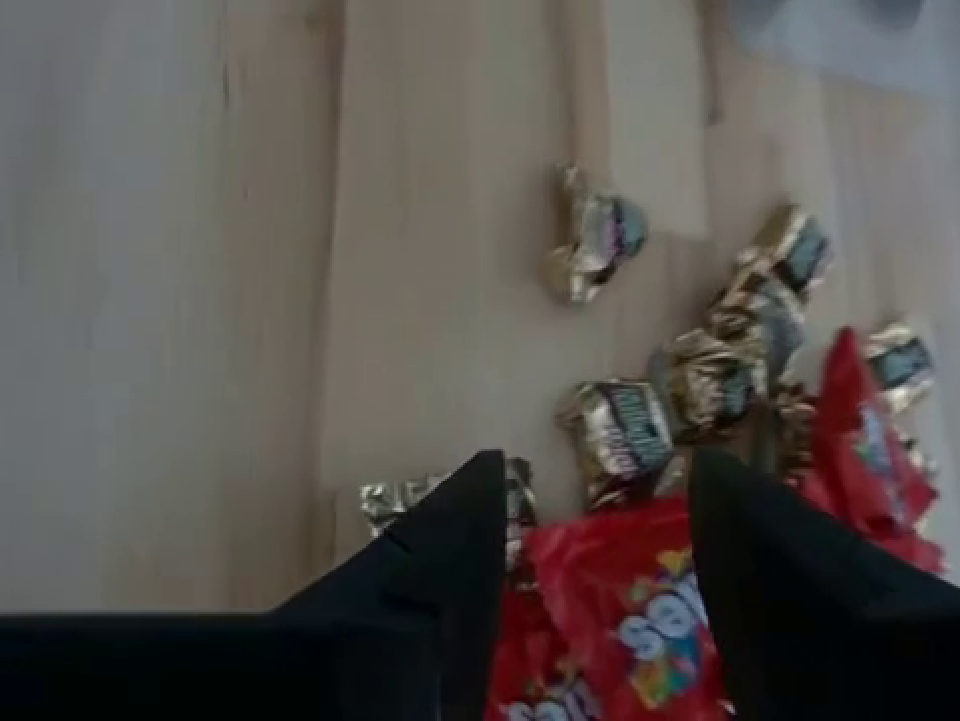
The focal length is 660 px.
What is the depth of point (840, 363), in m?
0.206
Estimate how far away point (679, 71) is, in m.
0.254
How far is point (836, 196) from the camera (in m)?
0.276
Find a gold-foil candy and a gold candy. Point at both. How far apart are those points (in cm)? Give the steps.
Gold-foil candy: pixel (606, 224), depth ≈ 20.3 cm
Gold candy: pixel (610, 417), depth ≈ 19.5 cm
Difference across the image ≈ 5.9 cm
Depth difference = 20.3 - 19.5 = 0.8 cm
Straight-line distance = √(difference across the image² + depth difference²) = √(5.9² + 0.8²) = 6.0 cm
